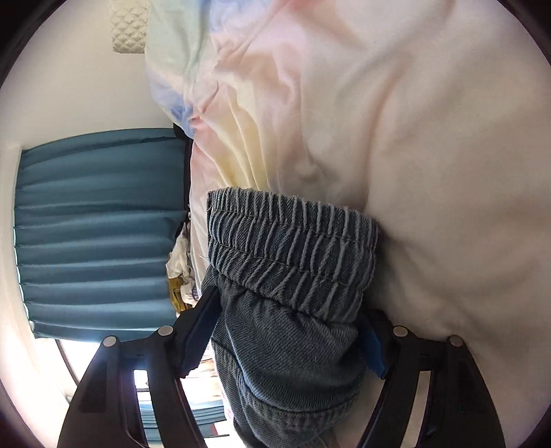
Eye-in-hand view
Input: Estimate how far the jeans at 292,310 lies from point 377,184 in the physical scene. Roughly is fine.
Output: Approx. 64mm
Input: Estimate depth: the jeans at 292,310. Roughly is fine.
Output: Approx. 82mm
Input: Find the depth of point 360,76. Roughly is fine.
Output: Approx. 69mm
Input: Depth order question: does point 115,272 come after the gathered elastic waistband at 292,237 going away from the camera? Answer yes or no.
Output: Yes
